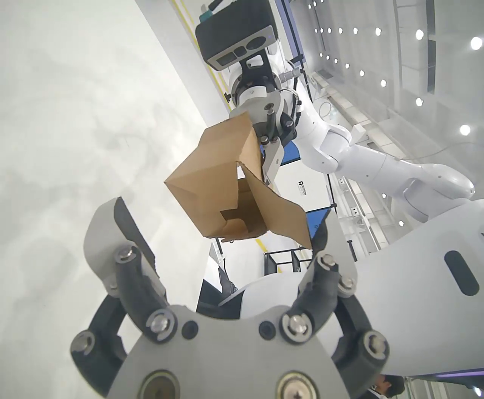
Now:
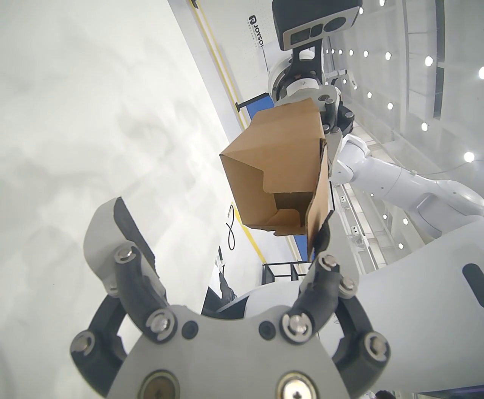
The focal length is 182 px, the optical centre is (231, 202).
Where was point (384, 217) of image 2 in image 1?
[383, 196]
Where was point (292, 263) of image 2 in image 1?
[293, 251]
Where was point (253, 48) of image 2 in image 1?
hidden
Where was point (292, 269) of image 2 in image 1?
[293, 256]
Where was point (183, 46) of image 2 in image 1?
[157, 46]
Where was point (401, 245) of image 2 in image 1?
[401, 223]
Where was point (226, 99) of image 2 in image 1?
[213, 91]
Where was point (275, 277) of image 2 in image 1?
[277, 265]
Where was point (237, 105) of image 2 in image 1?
[227, 95]
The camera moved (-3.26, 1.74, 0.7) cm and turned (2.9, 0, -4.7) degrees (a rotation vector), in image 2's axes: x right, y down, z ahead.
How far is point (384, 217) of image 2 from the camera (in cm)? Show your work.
In image 1: (383, 196)
Lens distortion: too large to triangulate
Estimated depth ~ 460.1 cm
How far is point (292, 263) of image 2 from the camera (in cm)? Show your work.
In image 1: (293, 251)
Lens distortion: small
With the camera's turn undone = (293, 251) rotated by (-2.9, 0, 4.7) degrees = (289, 266)
Parallax in x = 289 - 292 = -3 px, too small to triangulate
Estimated depth ~ 238.0 cm
